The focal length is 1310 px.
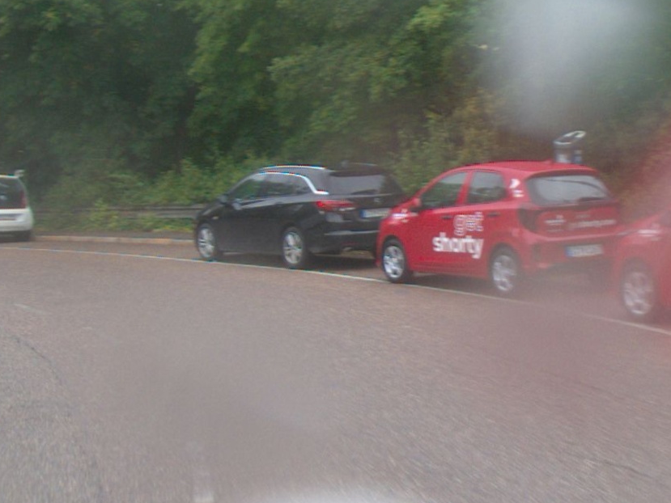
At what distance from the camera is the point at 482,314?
43.6ft

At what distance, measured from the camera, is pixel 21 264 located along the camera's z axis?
22.5m

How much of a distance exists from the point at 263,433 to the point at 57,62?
2536cm

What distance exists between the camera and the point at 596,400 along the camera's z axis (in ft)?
28.5

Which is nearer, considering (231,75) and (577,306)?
(577,306)

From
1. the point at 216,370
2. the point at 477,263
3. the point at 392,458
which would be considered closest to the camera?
the point at 392,458

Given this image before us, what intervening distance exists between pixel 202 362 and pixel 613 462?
491 centimetres

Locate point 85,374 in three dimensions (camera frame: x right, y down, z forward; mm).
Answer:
(-1971, 928, 10660)

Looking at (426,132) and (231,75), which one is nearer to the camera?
(426,132)

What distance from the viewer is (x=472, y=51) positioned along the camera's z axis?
2430 centimetres

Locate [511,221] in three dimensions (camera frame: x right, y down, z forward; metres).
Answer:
(2.01, -0.32, 14.81)

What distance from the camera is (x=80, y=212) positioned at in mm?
32638

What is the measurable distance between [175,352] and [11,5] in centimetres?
2175

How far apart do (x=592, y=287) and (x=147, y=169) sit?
67.2 feet

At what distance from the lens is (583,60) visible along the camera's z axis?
20245 millimetres

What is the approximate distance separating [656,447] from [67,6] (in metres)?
25.4

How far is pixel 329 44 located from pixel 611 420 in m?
18.8

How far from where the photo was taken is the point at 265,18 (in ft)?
96.9

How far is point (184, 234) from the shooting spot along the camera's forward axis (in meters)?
27.0

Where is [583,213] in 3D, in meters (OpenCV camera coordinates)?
(2.84, -0.41, 14.78)

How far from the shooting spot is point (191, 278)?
1866 cm

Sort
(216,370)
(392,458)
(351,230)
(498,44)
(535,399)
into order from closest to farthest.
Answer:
(392,458) < (535,399) < (216,370) < (351,230) < (498,44)

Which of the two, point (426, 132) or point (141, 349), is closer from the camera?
point (141, 349)
